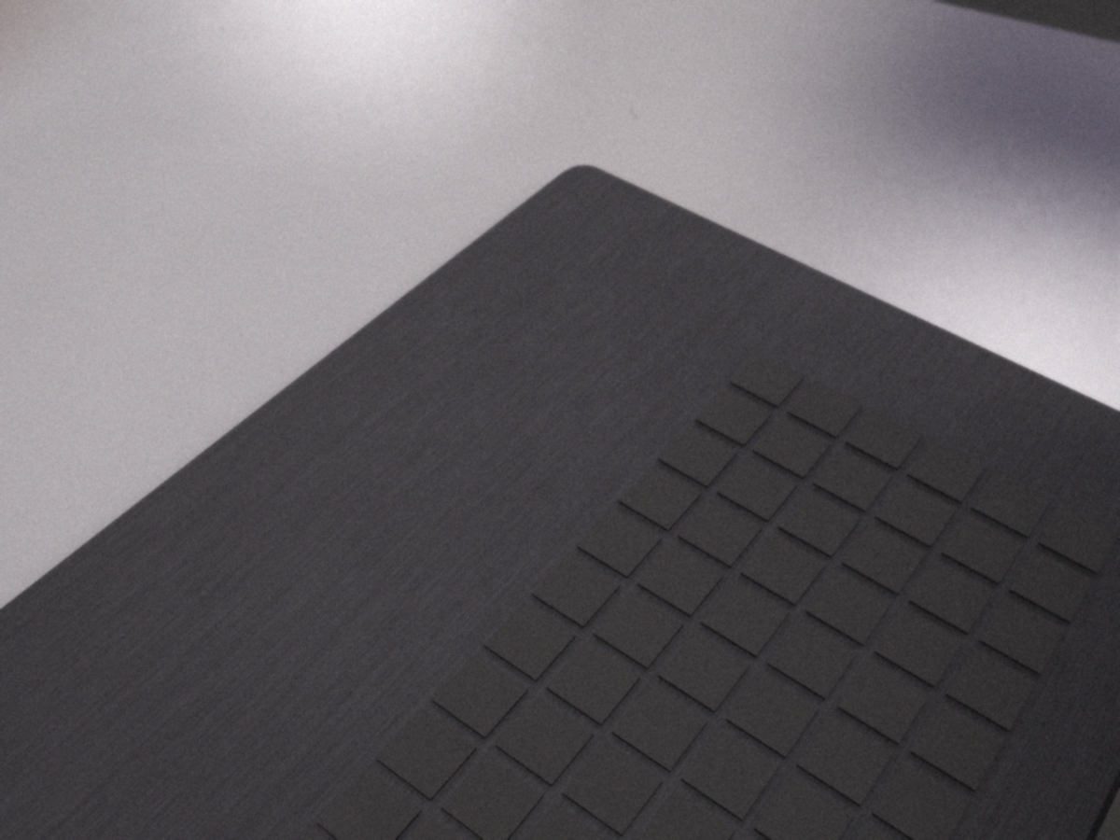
Input: Need to know how much deeper the spot at (221,67) is than the spot at (944,659). (in metres) Leave out the unit.
Output: 0.190
Input: Can you tell how far the spot at (572,610) is from the camera, in metres? Leave out the unit.
Output: 0.312
Input: What's nearer the camera in this picture, the spot at (136,103) or the spot at (1061,832)?
Output: spot at (1061,832)
Input: how far between the spot at (25,685) and the spot at (572,610)
(in metres) Leave out the unit.
Output: 0.130
Input: Camera-to-spot at (938,792) range, in metres? Leave out the unit.
Output: 0.282
Input: Quick check: how far is the spot at (938,792) from the spot at (1061,832), in metres? Leave out the unit.
Output: 0.027
Input: What distance is the spot at (25,685) from the camera at, in metres? Leave out the unit.
Output: 0.294
